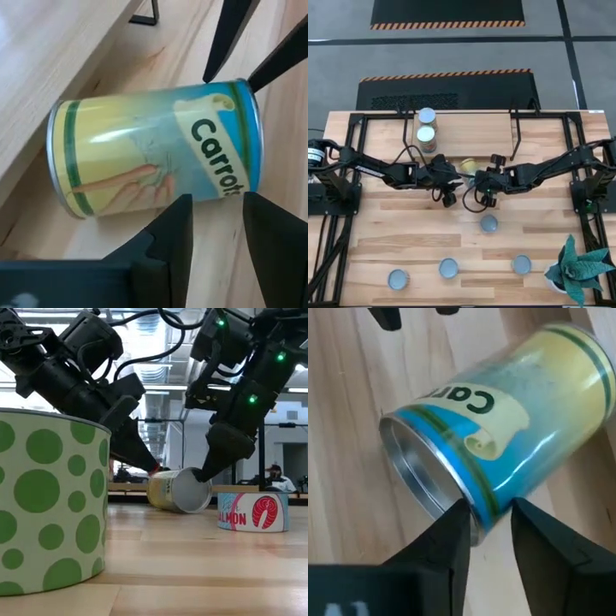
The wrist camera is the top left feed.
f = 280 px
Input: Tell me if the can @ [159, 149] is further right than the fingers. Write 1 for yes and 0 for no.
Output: 0
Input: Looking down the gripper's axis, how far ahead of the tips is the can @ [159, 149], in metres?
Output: About 0.025 m
